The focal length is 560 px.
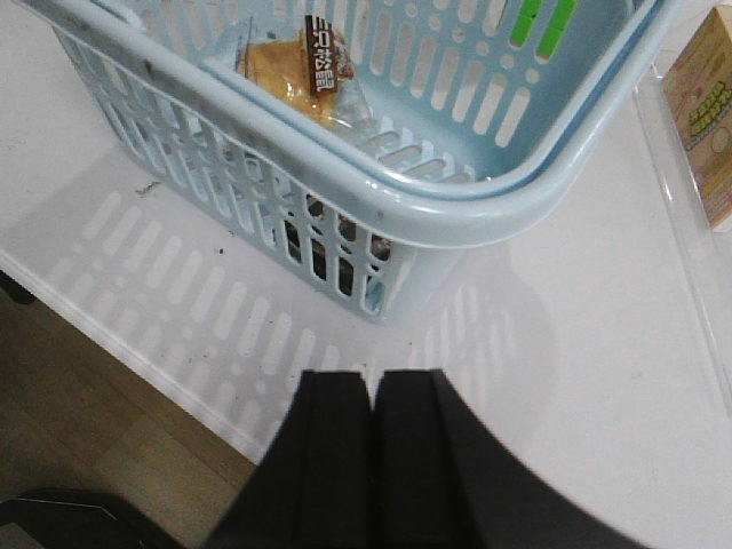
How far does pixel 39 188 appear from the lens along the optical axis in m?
0.401

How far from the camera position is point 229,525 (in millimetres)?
72

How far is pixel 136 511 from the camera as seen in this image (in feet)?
3.310

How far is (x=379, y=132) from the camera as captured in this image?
0.447 m

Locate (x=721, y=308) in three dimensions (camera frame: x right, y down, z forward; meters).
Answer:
(0.256, 0.034, 0.406)

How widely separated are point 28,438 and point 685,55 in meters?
1.170

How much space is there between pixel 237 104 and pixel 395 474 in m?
0.164

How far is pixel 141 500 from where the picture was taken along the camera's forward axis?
1.019 m

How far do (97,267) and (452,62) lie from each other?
11.23 inches

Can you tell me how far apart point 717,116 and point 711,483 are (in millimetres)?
262

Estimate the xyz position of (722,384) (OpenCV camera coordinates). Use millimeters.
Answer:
(239, 82, 378)

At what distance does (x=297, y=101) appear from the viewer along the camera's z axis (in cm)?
39.3

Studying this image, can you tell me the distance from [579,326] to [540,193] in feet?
0.712

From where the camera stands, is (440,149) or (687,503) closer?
(687,503)

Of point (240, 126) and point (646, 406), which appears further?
point (646, 406)

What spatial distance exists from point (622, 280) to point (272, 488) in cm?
38.7

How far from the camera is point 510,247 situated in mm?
414

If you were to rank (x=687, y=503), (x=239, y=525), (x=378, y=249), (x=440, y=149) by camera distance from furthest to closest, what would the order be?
1. (x=440, y=149)
2. (x=687, y=503)
3. (x=378, y=249)
4. (x=239, y=525)

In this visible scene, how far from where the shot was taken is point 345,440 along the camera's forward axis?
0.299 feet

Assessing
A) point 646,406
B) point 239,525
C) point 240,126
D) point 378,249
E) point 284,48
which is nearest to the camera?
point 239,525

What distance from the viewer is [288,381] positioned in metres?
0.352

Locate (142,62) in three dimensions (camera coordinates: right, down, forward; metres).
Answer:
(-0.086, -0.078, 0.222)

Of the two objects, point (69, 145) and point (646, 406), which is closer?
point (646, 406)
